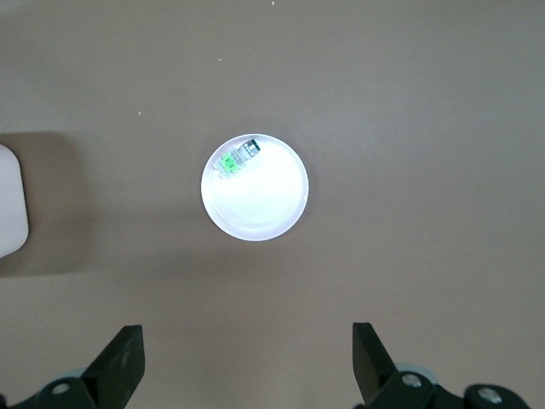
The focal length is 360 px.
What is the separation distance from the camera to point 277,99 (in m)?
0.61

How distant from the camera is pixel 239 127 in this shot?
614mm

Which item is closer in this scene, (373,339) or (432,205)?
(373,339)

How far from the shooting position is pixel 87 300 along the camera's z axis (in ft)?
2.14

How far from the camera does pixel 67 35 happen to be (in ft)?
1.96

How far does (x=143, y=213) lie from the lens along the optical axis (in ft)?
2.08

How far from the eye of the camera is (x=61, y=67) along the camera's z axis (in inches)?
23.79

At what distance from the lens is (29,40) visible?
600mm

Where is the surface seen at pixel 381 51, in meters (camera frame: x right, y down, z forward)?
(0.184, -0.259, 0.596)

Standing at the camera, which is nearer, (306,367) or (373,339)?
(373,339)

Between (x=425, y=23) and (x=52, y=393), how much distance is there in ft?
2.25

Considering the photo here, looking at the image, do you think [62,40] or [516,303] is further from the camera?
[516,303]

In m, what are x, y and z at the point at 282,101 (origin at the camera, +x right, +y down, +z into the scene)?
(0.016, -0.177, 0.608)

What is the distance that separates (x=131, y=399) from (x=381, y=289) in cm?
51.6

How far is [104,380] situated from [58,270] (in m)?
0.63

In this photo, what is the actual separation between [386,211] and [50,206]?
60.0cm

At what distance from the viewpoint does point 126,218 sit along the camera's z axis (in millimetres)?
634

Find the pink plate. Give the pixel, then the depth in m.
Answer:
(262, 207), 0.627 m
